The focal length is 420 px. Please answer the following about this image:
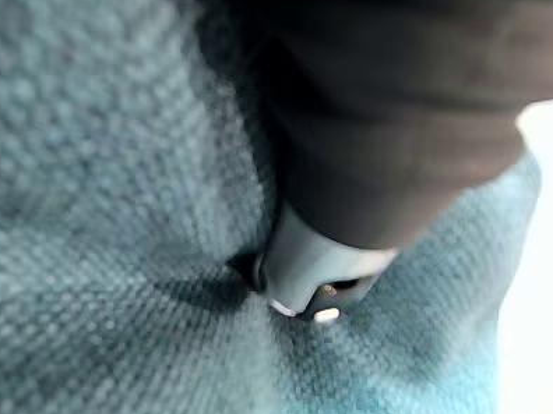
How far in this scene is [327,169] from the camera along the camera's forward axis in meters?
0.071

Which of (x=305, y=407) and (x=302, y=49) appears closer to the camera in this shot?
(x=302, y=49)

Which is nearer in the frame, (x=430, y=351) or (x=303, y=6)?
(x=303, y=6)

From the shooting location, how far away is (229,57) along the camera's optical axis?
0.069 m

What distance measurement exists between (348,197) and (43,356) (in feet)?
0.178

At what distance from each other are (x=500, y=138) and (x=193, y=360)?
6.4cm

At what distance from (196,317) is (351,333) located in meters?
0.042

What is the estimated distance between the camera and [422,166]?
0.066 metres

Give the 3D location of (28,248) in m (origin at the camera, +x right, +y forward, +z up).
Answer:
(-0.039, 0.064, -0.007)

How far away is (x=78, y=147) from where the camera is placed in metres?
0.060

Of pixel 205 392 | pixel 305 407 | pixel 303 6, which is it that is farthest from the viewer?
pixel 305 407

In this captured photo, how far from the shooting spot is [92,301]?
0.071 meters

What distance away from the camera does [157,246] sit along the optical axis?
0.253 feet

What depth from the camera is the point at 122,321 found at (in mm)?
73

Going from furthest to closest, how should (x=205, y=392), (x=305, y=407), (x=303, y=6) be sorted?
(x=305, y=407)
(x=205, y=392)
(x=303, y=6)

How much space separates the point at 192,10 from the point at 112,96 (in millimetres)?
18

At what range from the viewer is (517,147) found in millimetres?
66

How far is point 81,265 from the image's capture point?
0.070m

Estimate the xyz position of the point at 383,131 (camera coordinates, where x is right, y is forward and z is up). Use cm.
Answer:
(1.5, 6.3, 1.1)

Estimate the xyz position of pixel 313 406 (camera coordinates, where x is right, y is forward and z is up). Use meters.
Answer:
(0.008, 0.103, -0.047)

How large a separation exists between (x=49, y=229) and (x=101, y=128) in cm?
1.9

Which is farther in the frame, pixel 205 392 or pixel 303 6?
pixel 205 392
